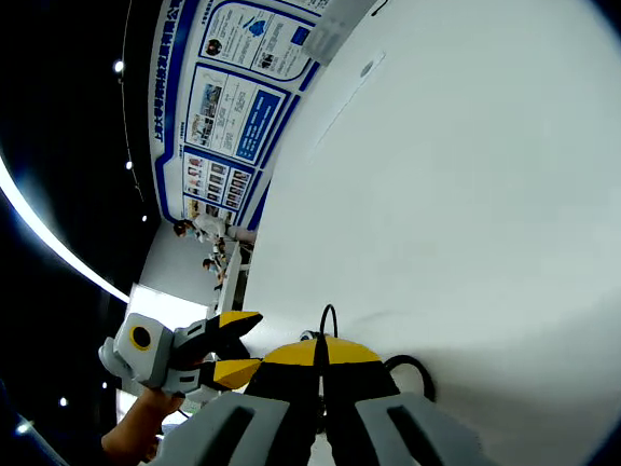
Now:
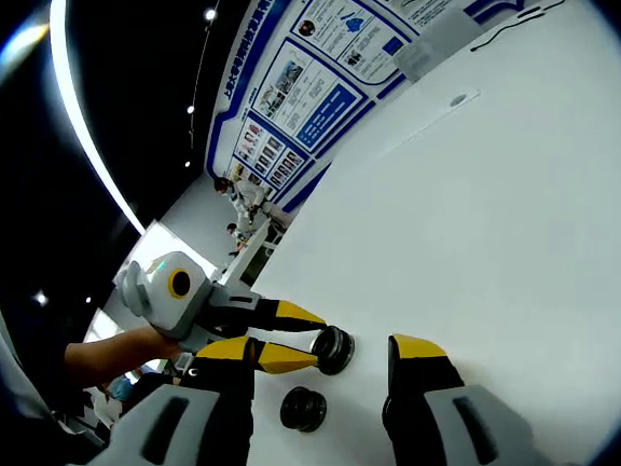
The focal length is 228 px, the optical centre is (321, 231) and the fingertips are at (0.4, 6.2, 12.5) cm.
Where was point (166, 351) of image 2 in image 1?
[165, 404]
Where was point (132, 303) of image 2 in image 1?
[117, 370]
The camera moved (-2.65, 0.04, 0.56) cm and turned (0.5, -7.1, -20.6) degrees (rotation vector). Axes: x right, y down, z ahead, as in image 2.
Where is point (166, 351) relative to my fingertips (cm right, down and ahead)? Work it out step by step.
In image 1: (165, 404)
Lens distortion: too large to triangulate
Depth by eye ≈ 20.4 cm
Right of the camera ≈ -19.1 cm
Down from the camera ≈ 14.8 cm
From the fingertips = (right, down, depth) − fingertips = (-19.1, 14.8, 20.4) − (0.4, 6.2, 12.5) = (-19.5, 8.6, 7.9) cm
Between the fingers? no
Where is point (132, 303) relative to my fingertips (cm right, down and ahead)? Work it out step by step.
In image 1: (117, 370)
Lens distortion: too large to triangulate
Depth by eye ≈ 15.0 cm
Right of the camera ≈ -17.7 cm
Down from the camera ≈ 6.8 cm
From the fingertips = (right, down, depth) − fingertips = (-17.7, 6.8, 15.0) − (0.4, 6.2, 12.5) = (-18.1, 0.6, 2.5) cm
Between the fingers? no
